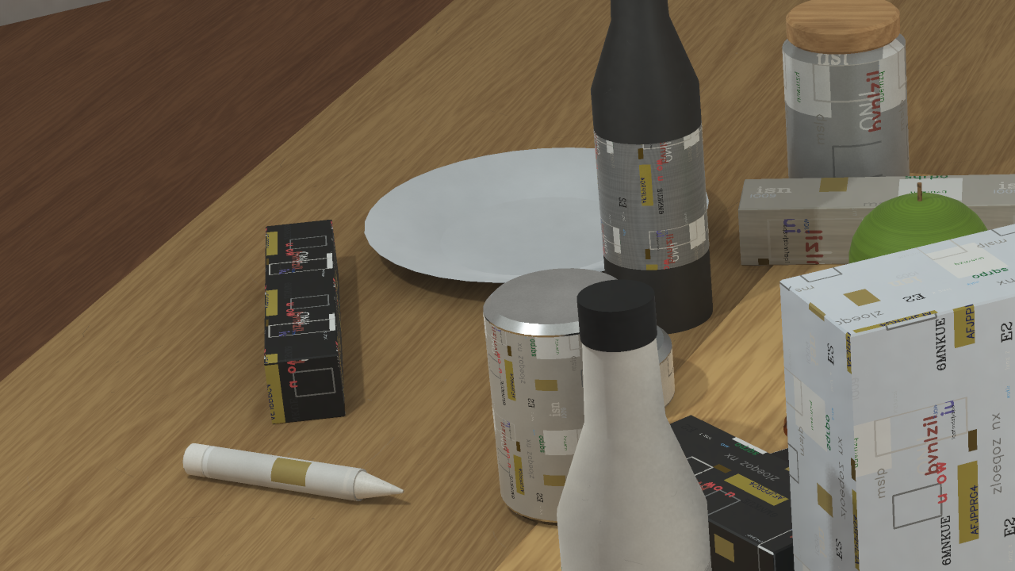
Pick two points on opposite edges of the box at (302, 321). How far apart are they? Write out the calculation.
Real size ≈ 4.2 cm
Edges: (265, 323), (340, 320)
Size in the image = √((340 - 265)² + (323 - 320)²) = 75 px
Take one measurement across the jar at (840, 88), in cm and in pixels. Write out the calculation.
Real size ≈ 7.2 cm
Edges: (784, 90), (906, 86)
Size in the image = √((906 - 784)² + (90 - 86)²) = 122 px
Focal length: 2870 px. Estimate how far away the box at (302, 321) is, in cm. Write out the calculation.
Depth = focal length · real size / size in the image = 2870 · 4.2 / 75 = 160.7 cm
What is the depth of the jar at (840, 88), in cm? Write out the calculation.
Depth = focal length · real size / size in the image = 2870 · 7.2 / 122 = 169.4 cm
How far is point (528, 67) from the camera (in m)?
2.038
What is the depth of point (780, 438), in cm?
148.2
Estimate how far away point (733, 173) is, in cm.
182.2
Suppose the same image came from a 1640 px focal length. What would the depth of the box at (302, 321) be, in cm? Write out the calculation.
Depth = focal length · real size / size in the image = 1640 · 4.2 / 75 = 91.8 cm
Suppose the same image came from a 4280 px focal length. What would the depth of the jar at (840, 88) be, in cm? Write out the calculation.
Depth = focal length · real size / size in the image = 4280 · 7.2 / 122 = 252.6 cm
